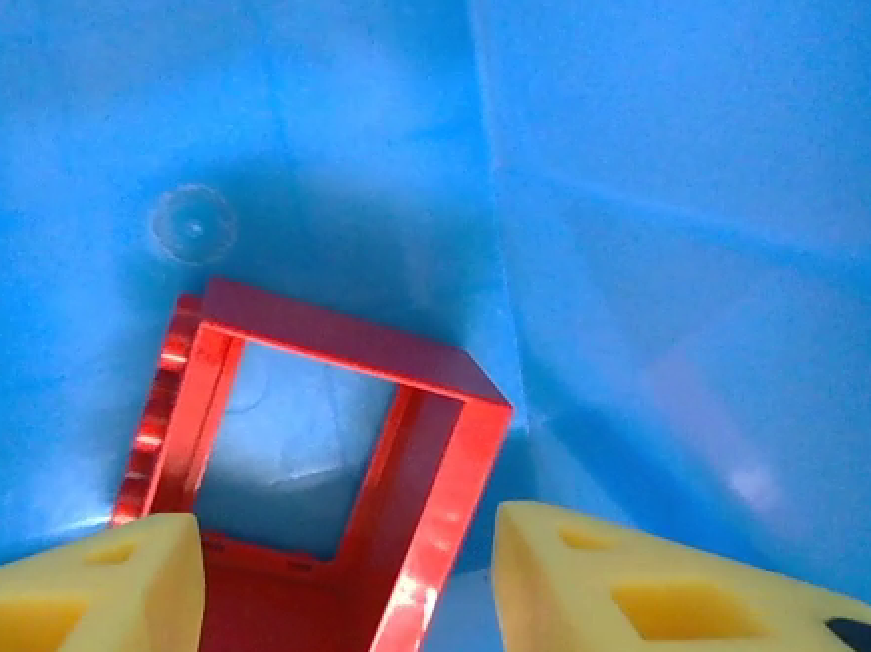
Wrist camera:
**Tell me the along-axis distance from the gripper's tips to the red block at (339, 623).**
About 4.3 centimeters, forward only.

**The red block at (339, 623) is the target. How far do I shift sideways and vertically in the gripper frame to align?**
Move 0.1 centimeters left and 6.7 centimeters down.

